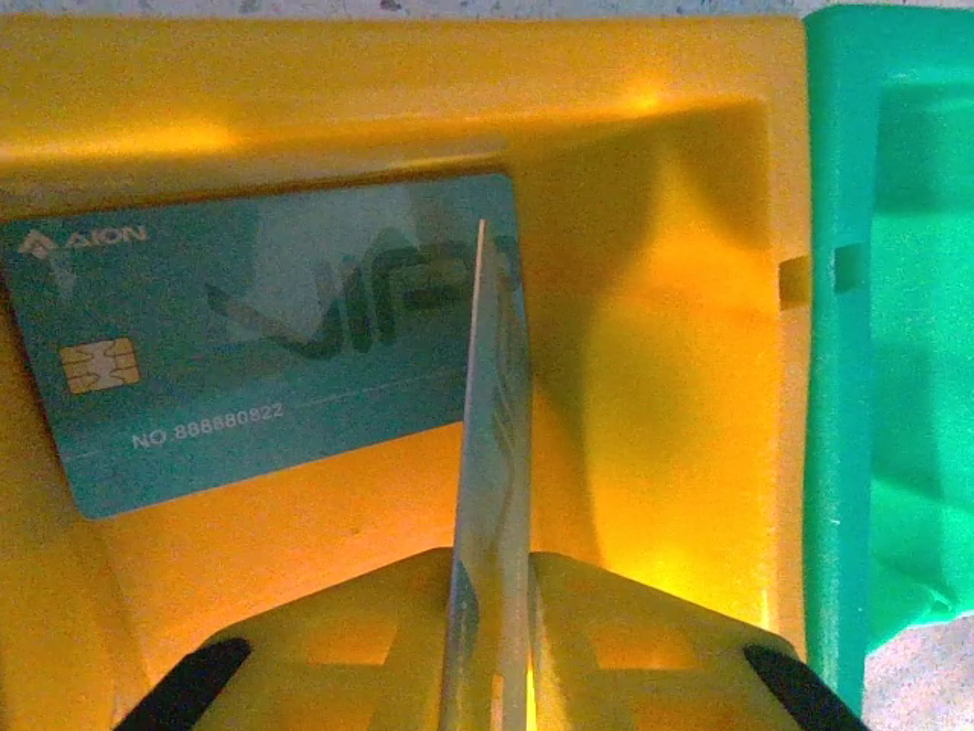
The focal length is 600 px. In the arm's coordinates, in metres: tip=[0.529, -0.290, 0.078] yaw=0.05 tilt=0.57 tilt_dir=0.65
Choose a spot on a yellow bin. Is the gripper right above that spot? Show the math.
Yellow bin: at (670, 383)
Where the gripper would land: (388, 476)
Offset right in the picture ≈ 0.033 m
Offset up in the picture ≈ 0.028 m
Picture right, in the arm's axes = (cos(yaw), sin(yaw)) = (cos(0.05), sin(0.05)) = (0.999, 0.050)
Picture up, in the arm's axes = (-sin(yaw), cos(yaw)) = (-0.050, 0.999)
Move = offset right * picture right + offset up * picture up = 0.033 * (0.999, 0.050) + 0.028 * (-0.050, 0.999) = (0.032, 0.030) m
New position = tip + move = (0.529, -0.290) + (0.032, 0.030) = (0.561, -0.260) m
Length of the move = sqrt(0.032^2 + 0.030^2) = 0.044 m
Lined up (within 0.02 m)? 0.044 >= 0.02, so no
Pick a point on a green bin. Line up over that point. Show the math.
Green bin: at (898, 305)
Where the gripper would land: (388, 476)
Offset right in the picture ≈ 0.155 m
Offset up in the picture ≈ 0.036 m
Picture right, in the arm's axes = (cos(yaw), sin(yaw)) = (cos(0.05), sin(0.05)) = (0.999, 0.050)
Picture up, in the arm's axes = (-sin(yaw), cos(yaw)) = (-0.050, 0.999)
Move = offset right * picture right + offset up * picture up = 0.155 * (0.999, 0.050) + 0.036 * (-0.050, 0.999) = (0.153, 0.044) m
New position = tip + move = (0.529, -0.290) + (0.153, 0.044) = (0.682, -0.246) m
Length of the move = sqrt(0.153^2 + 0.044^2) = 0.159 m
Already lined up (within 0.02 m)? 0.159 >= 0.02, so no
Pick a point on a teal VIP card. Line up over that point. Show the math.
Teal VIP card: at (261, 358)
Where the gripper would land: (388, 476)
Offset right in the picture ≈ -0.027 m
Offset up in the picture ≈ 0.031 m
Picture right, in the arm's axes = (cos(yaw), sin(yaw)) = (cos(0.05), sin(0.05)) = (0.999, 0.050)
Picture up, in the arm's axes = (-sin(yaw), cos(yaw)) = (-0.050, 0.999)
Move = offset right * picture right + offset up * picture up = -0.027 * (0.999, 0.050) + 0.031 * (-0.050, 0.999) = (-0.029, 0.030) m
New position = tip + move = (0.529, -0.290) + (-0.029, 0.030) = (0.500, -0.260) m
Length of the move = sqrt((-0.029)^2 + 0.030^2) = 0.042 m
Already lined up (within 0.02 m)? 0.042 >= 0.02, so no
